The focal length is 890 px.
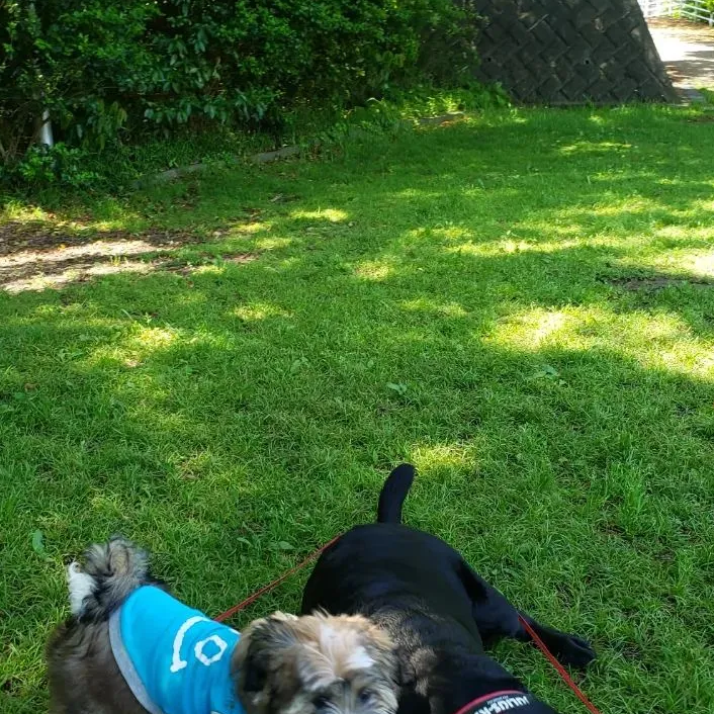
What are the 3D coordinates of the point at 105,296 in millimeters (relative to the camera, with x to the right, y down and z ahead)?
(-1915, -454, 6870)

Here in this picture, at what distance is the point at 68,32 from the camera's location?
9.53 meters

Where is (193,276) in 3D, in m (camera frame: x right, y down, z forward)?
(-1.34, -0.66, 7.40)

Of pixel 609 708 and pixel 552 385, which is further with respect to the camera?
pixel 552 385

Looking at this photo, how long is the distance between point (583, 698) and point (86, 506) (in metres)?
2.30

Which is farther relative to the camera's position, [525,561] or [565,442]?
[565,442]

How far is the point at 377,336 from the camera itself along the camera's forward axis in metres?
5.91

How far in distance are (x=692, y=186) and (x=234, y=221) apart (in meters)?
5.39

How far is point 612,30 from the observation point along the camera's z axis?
755 inches

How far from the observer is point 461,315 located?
633 centimetres

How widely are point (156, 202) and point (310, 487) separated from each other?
273 inches

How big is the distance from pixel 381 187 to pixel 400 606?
28.7 ft

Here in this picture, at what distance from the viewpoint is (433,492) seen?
4.08m

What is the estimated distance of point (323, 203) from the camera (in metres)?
10.1

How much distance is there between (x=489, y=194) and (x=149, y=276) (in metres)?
4.45

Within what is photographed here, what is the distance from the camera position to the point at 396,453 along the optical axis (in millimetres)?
4415

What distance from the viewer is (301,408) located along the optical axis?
4937 mm

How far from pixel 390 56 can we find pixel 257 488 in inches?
451

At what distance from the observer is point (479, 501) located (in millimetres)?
4010

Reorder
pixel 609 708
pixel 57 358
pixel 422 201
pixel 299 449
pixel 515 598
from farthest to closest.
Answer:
pixel 422 201, pixel 57 358, pixel 299 449, pixel 515 598, pixel 609 708

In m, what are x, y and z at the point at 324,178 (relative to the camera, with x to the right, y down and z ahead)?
(-0.42, -2.28, 11.62)

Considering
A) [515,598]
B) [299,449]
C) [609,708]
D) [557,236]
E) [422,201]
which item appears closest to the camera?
[609,708]

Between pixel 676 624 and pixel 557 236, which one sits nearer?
pixel 676 624
